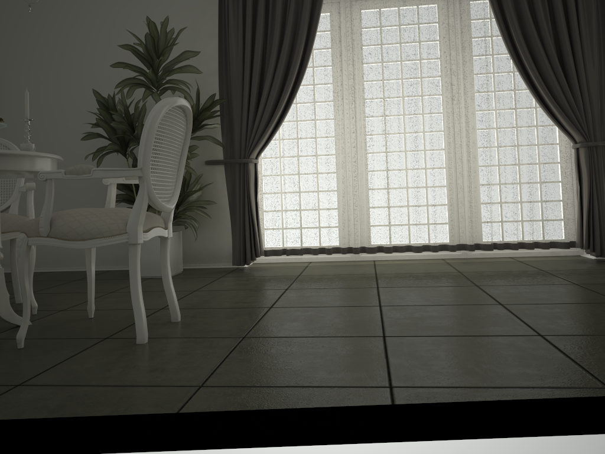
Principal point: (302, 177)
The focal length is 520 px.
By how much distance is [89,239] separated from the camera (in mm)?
2164

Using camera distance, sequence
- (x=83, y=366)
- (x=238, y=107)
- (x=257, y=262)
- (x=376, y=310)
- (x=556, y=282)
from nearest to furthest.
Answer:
1. (x=83, y=366)
2. (x=376, y=310)
3. (x=556, y=282)
4. (x=238, y=107)
5. (x=257, y=262)

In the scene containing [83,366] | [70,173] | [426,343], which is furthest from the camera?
[70,173]

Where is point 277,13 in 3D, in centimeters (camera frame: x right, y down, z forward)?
(-22, -141, 449)

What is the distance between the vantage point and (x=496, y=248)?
4.43 m

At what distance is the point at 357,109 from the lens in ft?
15.1

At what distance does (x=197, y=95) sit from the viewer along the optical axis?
14.4ft

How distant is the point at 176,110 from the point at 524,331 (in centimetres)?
178

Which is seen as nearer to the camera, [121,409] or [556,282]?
[121,409]

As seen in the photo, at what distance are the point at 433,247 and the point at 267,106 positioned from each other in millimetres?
1846

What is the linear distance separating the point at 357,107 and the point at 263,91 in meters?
0.83

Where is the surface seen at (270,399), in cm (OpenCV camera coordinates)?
(-9, 64, 149)

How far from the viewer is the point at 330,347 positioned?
200 centimetres

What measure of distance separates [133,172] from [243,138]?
7.65 ft

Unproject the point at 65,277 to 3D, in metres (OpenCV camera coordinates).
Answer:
(-2.01, 0.85, 4.42)

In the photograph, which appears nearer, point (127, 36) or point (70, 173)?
point (70, 173)

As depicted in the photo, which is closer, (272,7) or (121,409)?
(121,409)

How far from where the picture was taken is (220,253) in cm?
474

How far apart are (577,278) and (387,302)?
56.9 inches

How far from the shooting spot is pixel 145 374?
1.76m

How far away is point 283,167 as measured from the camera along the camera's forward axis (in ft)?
15.2

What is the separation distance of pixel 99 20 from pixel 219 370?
4.20 m

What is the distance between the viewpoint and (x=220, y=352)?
1.99 metres
